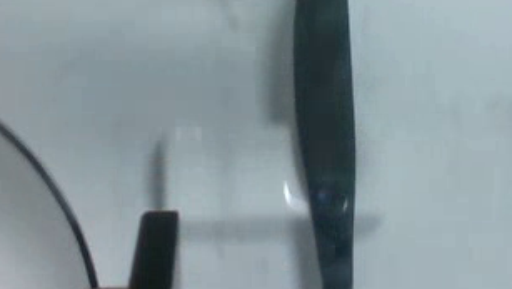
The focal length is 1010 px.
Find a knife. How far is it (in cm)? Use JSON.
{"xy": [322, 86], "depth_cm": 30.5}
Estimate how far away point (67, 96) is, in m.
0.33
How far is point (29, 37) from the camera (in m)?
0.33
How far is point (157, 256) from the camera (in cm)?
15.6
